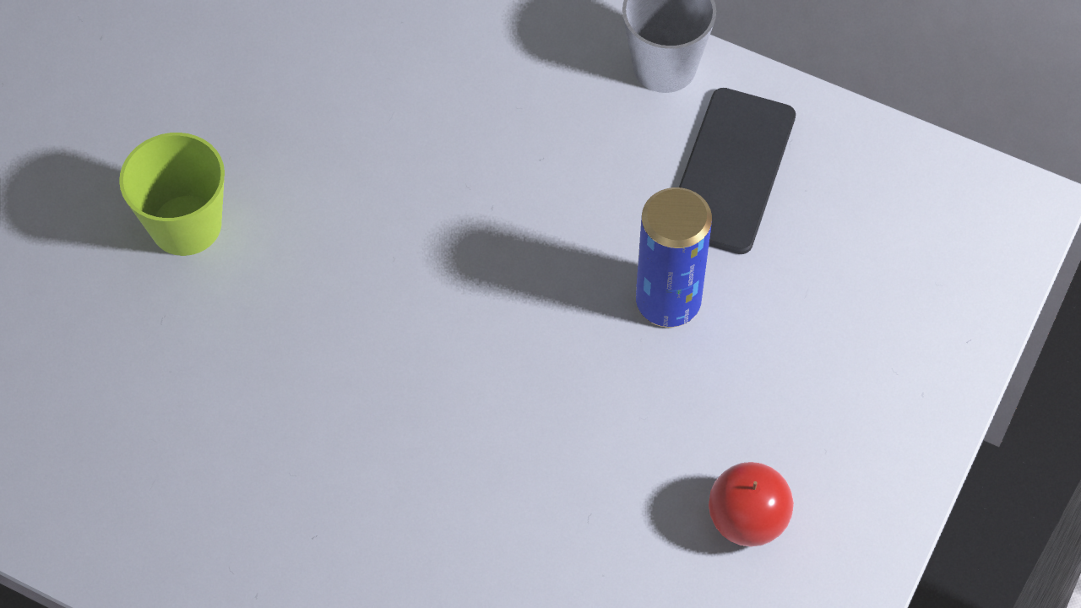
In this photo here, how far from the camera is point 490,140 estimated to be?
1796 millimetres

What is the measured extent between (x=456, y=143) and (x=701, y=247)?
0.28m

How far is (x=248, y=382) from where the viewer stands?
1.69 metres

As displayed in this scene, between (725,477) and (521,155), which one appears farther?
(521,155)

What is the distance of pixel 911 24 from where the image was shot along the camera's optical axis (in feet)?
6.81

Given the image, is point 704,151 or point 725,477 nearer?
point 725,477

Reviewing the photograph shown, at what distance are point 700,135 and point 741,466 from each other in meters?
0.33

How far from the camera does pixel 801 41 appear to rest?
218.3cm

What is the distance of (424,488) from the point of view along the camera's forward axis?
1642mm

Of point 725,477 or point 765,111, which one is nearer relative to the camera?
point 725,477

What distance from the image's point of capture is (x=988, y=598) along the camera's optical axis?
257.6cm

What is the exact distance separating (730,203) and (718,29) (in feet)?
1.71

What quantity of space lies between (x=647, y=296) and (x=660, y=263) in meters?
0.06

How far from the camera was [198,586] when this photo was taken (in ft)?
5.26

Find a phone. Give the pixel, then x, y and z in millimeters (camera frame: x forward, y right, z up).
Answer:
(737,163), at (1774, 164, 117)

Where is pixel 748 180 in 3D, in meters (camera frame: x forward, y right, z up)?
(1.766, 0.172, 0.102)

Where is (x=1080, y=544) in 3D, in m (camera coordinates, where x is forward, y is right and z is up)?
(1.660, 0.420, -0.187)

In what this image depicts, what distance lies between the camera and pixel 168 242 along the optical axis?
171.7cm
